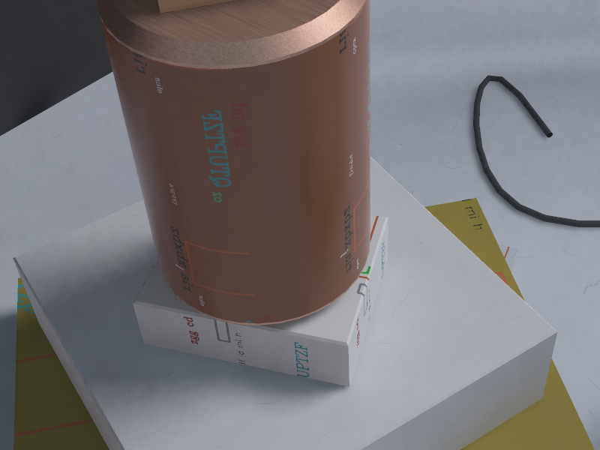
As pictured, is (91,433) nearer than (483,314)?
No

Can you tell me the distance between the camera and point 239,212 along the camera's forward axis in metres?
0.27

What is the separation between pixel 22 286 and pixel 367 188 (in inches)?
7.48

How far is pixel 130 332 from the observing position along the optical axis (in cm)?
34.0

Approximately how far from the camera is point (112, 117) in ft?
1.74

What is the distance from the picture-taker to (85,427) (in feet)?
1.19

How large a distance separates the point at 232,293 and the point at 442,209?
0.17 m

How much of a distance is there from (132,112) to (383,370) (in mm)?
127

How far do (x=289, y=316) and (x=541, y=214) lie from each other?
198mm

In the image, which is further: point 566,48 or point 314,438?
point 566,48

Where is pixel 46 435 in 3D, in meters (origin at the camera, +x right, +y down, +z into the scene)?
(-0.097, 0.081, 0.362)

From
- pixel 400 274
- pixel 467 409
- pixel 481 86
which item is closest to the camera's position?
pixel 467 409

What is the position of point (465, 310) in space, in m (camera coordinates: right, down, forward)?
(0.059, 0.031, 0.339)

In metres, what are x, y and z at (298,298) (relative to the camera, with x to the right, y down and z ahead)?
(0.000, 0.023, 0.298)

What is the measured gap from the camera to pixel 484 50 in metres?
0.56

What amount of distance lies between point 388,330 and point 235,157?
111 mm

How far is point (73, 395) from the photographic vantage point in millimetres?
374

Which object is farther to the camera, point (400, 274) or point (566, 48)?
point (566, 48)

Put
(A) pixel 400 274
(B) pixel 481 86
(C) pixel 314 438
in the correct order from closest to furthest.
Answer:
(C) pixel 314 438, (A) pixel 400 274, (B) pixel 481 86

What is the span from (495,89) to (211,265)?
293mm

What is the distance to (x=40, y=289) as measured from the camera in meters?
0.36

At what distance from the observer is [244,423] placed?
31.1cm

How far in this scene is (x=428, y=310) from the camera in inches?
13.38
